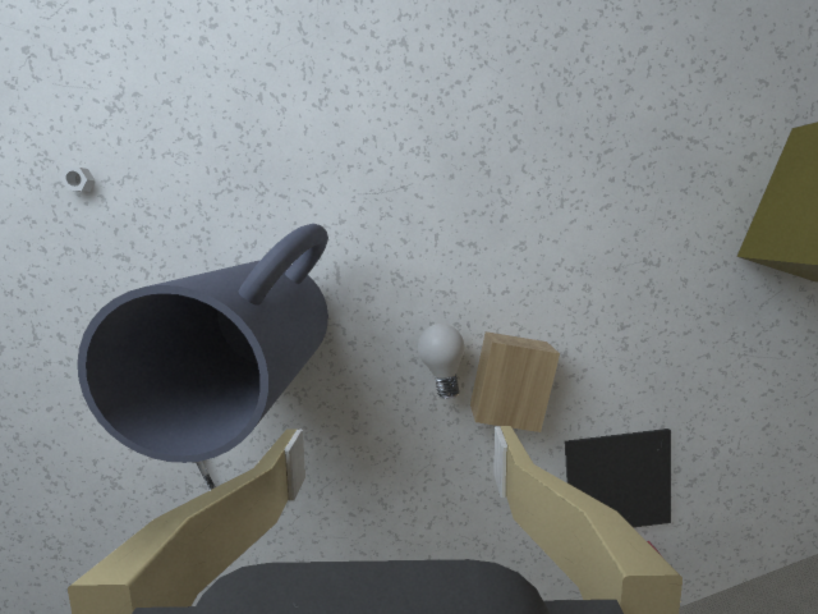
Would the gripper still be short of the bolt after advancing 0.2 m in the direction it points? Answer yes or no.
No
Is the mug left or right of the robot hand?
Left
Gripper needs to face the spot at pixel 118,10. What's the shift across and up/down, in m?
Left by 0.156 m, then up by 0.197 m
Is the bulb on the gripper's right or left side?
Right
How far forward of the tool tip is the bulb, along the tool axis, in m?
0.090 m
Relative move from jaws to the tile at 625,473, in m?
Right by 0.147 m, then down by 0.084 m, then forward by 0.119 m
